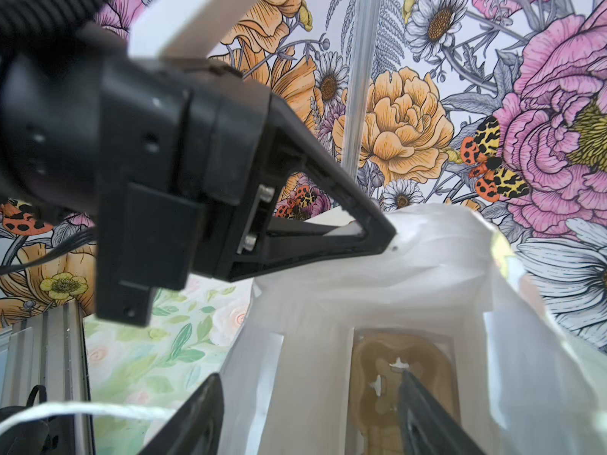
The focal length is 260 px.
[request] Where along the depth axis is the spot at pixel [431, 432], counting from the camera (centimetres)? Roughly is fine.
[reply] 6
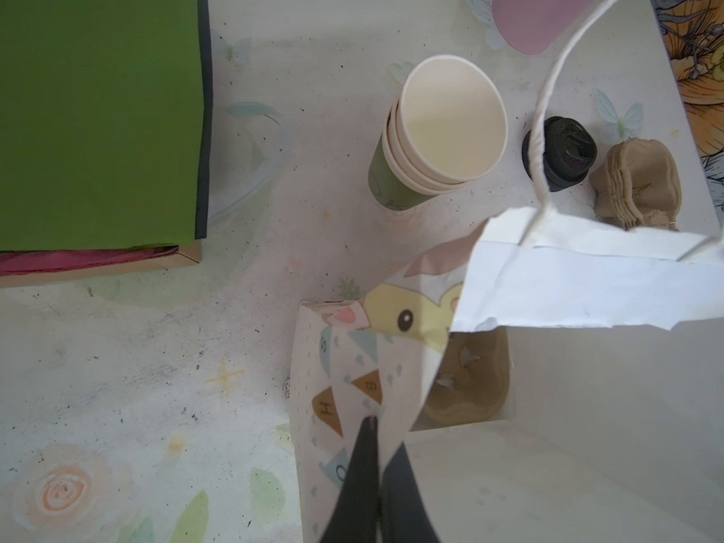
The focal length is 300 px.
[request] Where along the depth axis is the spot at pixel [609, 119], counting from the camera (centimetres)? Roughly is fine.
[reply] 44
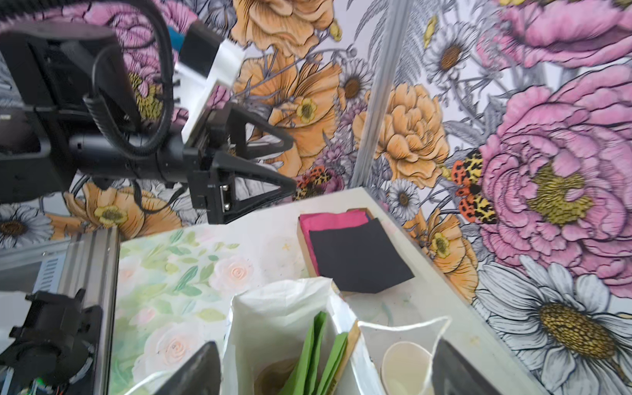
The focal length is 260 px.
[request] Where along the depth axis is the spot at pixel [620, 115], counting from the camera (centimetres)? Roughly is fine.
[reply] 35
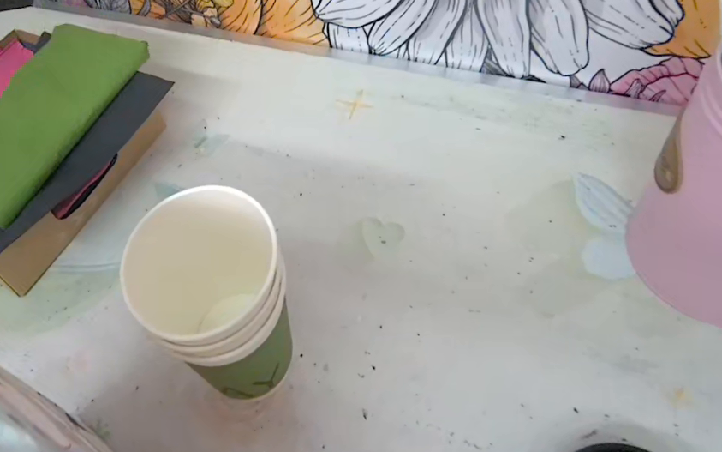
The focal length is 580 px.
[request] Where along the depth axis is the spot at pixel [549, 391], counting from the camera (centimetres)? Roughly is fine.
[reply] 40
